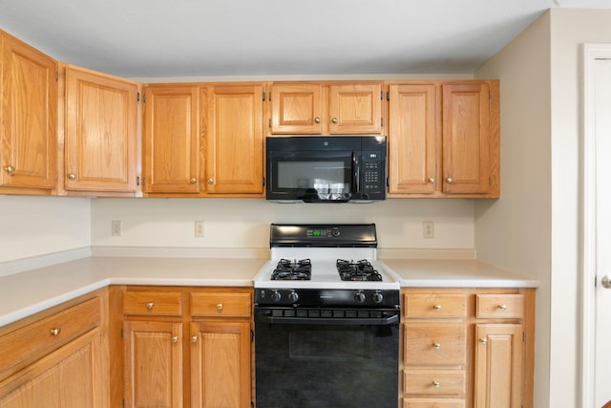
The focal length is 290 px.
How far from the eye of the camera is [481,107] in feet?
6.05

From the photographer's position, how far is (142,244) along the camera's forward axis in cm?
224

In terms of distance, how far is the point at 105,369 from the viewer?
155 centimetres

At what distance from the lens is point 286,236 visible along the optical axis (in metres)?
2.10

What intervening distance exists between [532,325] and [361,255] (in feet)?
3.36

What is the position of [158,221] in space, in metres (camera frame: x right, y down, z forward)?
(-1.15, 0.13, 2.24)

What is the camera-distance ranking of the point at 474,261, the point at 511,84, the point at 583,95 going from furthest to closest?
the point at 474,261
the point at 511,84
the point at 583,95

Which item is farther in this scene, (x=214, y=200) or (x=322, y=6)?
(x=214, y=200)

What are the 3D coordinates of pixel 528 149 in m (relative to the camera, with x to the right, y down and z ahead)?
(1.24, -0.30, 1.59)

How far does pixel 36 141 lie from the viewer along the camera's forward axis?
58.6 inches

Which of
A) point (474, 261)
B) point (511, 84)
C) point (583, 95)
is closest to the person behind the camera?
point (583, 95)

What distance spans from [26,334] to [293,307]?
45.4 inches

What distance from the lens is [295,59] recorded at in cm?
193

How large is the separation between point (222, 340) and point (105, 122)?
150 centimetres

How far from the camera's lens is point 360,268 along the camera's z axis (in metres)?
1.88

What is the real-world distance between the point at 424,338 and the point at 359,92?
153 centimetres

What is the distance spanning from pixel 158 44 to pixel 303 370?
210 cm

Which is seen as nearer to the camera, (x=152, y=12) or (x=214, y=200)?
(x=152, y=12)

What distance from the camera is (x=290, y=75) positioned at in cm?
215

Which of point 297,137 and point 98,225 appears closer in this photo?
point 297,137

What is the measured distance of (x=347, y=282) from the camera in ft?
5.16

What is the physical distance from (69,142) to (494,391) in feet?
9.06

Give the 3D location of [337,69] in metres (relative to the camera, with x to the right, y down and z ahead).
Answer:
(0.23, -0.98, 2.07)
